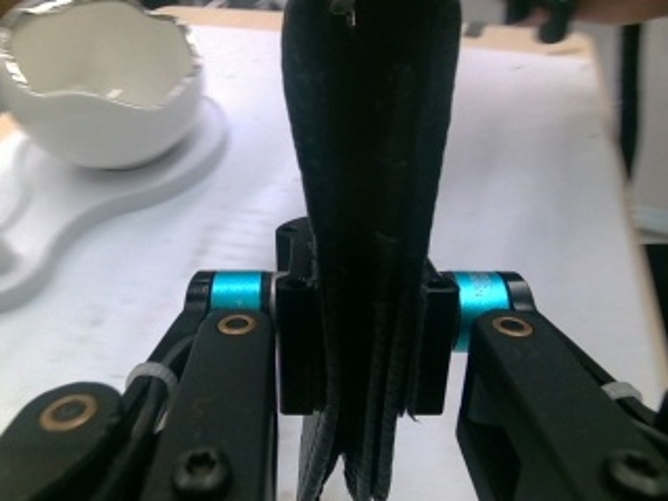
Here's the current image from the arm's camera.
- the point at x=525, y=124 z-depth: 39.0 cm.
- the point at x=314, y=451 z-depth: 9.4 cm.
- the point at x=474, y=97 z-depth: 42.3 cm.
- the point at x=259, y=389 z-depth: 6.2 cm.
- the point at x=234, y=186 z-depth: 33.9 cm.
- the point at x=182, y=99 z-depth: 30.4 cm.
